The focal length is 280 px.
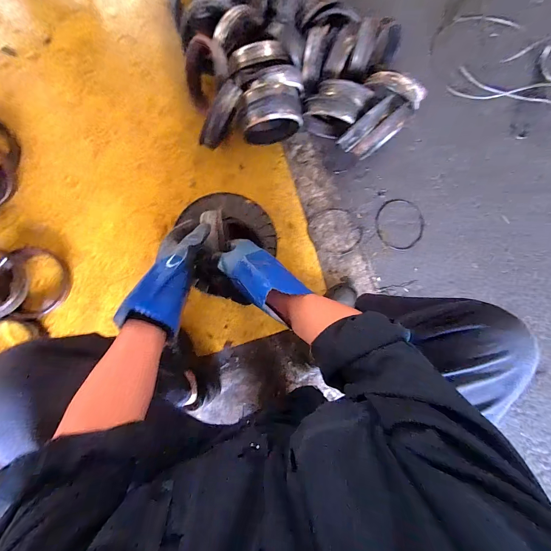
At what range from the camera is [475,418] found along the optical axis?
24.3 centimetres

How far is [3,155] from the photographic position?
2.217ft

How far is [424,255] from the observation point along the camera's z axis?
82.5 centimetres

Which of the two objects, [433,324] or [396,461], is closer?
[396,461]

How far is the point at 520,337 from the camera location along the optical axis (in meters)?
0.371

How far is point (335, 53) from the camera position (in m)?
0.707

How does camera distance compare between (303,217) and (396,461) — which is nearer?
(396,461)

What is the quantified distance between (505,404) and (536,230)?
2.623 feet

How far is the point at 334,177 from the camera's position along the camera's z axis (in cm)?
83.3

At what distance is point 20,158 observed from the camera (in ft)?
2.330

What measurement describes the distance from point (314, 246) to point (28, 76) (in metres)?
0.890

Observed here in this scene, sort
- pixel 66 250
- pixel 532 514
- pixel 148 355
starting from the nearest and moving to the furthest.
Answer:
pixel 532 514 < pixel 148 355 < pixel 66 250

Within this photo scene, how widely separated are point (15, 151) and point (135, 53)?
41.6 cm

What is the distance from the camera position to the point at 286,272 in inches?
16.69

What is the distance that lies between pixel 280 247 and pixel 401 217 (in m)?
0.372

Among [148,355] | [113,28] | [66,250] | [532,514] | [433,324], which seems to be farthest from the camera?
[113,28]

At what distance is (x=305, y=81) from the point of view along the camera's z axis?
734 millimetres

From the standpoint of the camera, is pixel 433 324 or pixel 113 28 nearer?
pixel 433 324

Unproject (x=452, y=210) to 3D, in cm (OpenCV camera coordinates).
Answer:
(52.7, -19.3, 84.4)

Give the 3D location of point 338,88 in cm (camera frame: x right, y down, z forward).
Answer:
(16.2, -47.7, 72.3)

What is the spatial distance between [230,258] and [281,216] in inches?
15.03

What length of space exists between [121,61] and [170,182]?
0.367m

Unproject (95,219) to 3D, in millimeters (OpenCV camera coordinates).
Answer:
(-459, -143, 722)
